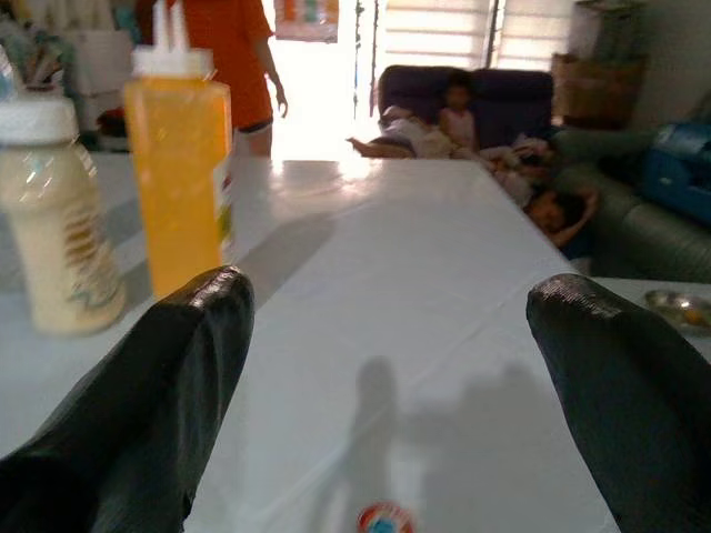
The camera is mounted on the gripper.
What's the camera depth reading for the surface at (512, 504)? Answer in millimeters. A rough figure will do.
210 mm
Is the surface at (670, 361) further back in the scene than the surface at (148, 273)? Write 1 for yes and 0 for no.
0
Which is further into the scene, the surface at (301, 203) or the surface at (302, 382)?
The surface at (301, 203)
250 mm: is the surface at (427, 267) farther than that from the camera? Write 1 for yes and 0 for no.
1
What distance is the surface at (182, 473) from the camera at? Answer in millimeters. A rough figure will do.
67 mm
